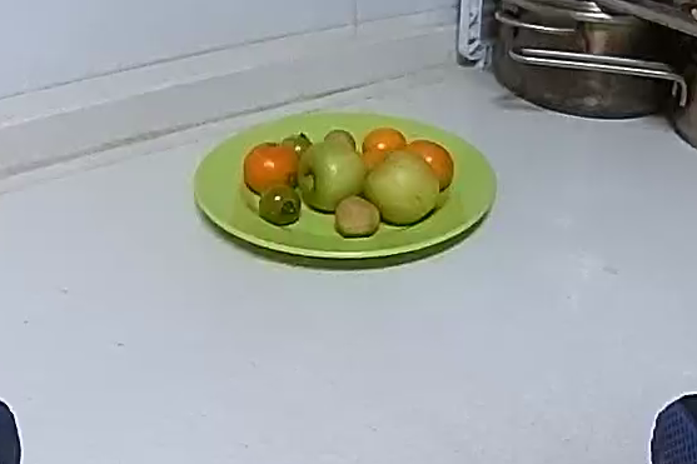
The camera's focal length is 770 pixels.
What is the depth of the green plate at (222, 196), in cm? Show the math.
Real size: about 22.1 cm
Opposite edges: (194, 186), (496, 186)
Size in the image = 496 - 194 = 302 px
Distance = focal length * real size / size in the image = 770 * 22.1 / 302 = 56.3 cm
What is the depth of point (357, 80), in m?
0.779
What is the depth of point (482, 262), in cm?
49.7
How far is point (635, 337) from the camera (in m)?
0.423
